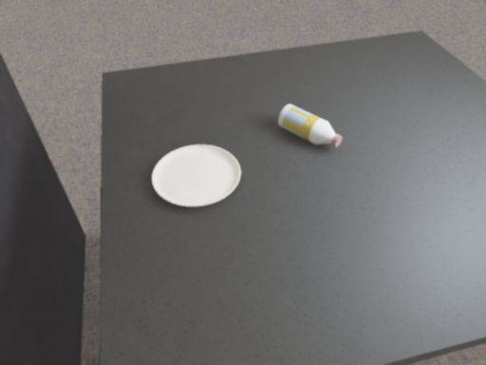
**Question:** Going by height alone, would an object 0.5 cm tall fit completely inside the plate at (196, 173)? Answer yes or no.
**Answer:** yes

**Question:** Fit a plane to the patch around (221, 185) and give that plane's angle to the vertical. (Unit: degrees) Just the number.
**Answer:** 90

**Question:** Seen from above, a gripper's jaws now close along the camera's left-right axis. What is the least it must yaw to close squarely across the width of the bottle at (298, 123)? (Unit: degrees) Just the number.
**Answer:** 47

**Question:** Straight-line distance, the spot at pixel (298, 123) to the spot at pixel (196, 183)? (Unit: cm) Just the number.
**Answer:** 31.3

